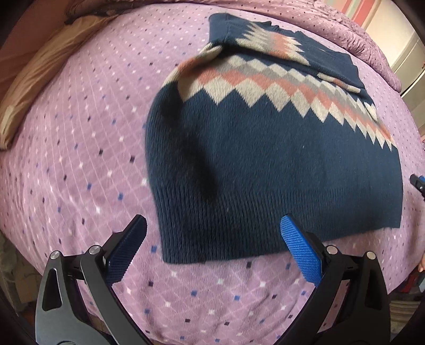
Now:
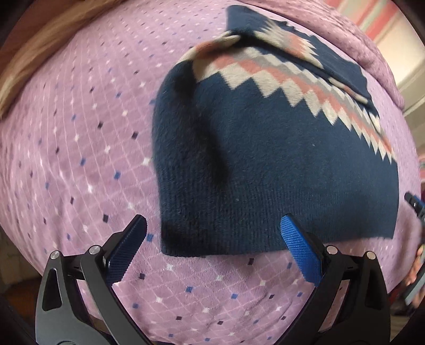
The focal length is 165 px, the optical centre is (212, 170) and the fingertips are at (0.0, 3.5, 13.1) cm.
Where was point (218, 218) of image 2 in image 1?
[210, 228]
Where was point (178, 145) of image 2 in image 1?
[168, 167]
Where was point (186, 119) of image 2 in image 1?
[173, 141]
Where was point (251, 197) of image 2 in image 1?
[241, 206]
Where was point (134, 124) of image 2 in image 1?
[130, 149]
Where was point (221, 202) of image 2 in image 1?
[212, 213]
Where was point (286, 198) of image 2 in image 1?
[278, 203]
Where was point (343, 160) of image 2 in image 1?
[337, 157]
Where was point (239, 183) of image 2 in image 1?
[230, 194]
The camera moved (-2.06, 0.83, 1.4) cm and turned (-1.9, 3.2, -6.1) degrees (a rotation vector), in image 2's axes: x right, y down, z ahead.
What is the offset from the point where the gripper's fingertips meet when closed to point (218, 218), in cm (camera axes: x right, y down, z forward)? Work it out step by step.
Match in image 1: (210, 228)
Lens distortion: small
Corrected for the turn = (210, 228) rotated by (1.9, -3.2, 6.1) degrees = (195, 221)
Parallax in x = 195 − 218 = -23 px
Pixels from centre = 195 − 212 = -17 px
Depth = (focal length × move right − pixels from centre × move ahead) ÷ parallax = (165 × (-2.06) − (-17) × 1.4) ÷ (-23) = (-339.9 − (-23.8)) ÷ (-23) = -316.1 ÷ (-23) = 13.7 cm
Right of the camera = (x − centre x) × depth ÷ focal length = (218 − 212) × 13.7 ÷ 165 = 0.5 cm
Down from the camera = (y − centre y) × depth ÷ focal length = (218 − 170) × 13.7 ÷ 165 = 4.0 cm
Offset = (right, down, depth) − fingertips = (0.5, 4.0, 13.7) − (0.0, 3.5, 13.1) = (0.5, 0.5, 0.6) cm
If I closed now, would that point be between the fingertips? yes
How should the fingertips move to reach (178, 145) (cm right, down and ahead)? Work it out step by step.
Match in image 1: (168, 167)
Lens distortion: small
Corrected for the turn = (168, 167) rotated by (1.9, -3.2, 6.1) degrees = (159, 156)
Parallax in x = 159 − 178 = -19 px
Pixels from centre = 159 − 212 = -53 px
Depth = (focal length × move right − pixels from centre × move ahead) ÷ parallax = (165 × (-2.06) − (-53) × 1.4) ÷ (-19) = (-339.9 − (-74.2)) ÷ (-19) = -265.7 ÷ (-19) = 14.0 cm
Right of the camera = (x − centre x) × depth ÷ focal length = (178 − 212) × 14.0 ÷ 165 = -2.9 cm
Down from the camera = (y − centre y) × depth ÷ focal length = (145 − 170) × 14.0 ÷ 165 = -2.1 cm
Offset = (right, down, depth) − fingertips = (-2.9, -2.1, 14.0) − (0.0, 3.5, 13.1) = (-2.9, -5.6, 0.9) cm
If I closed now, would that point be between the fingertips? no
